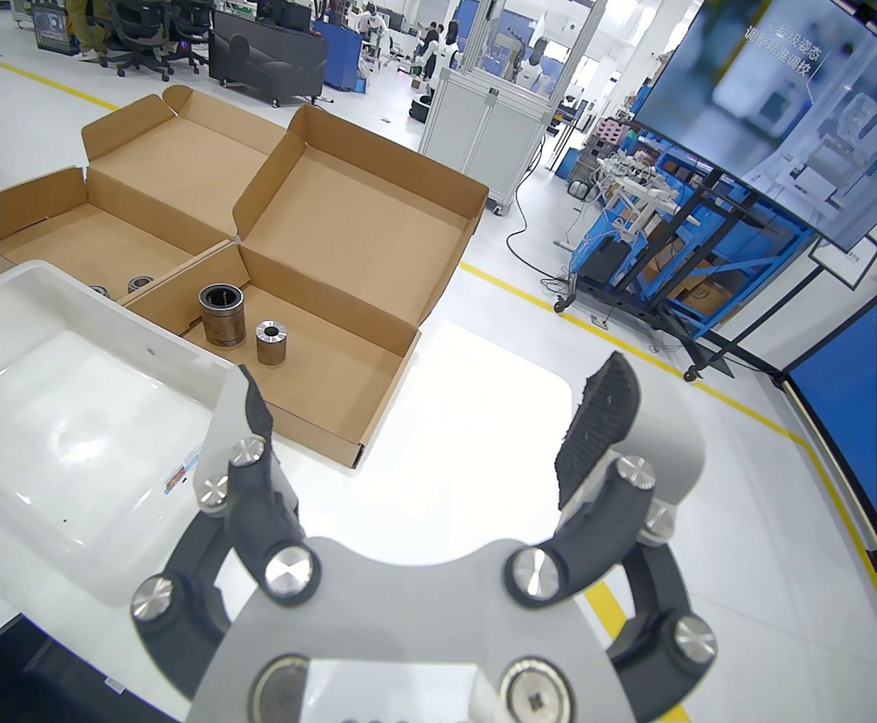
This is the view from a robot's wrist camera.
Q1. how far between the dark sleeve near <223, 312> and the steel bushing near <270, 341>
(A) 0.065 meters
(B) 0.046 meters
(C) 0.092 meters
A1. (A) 0.065 meters

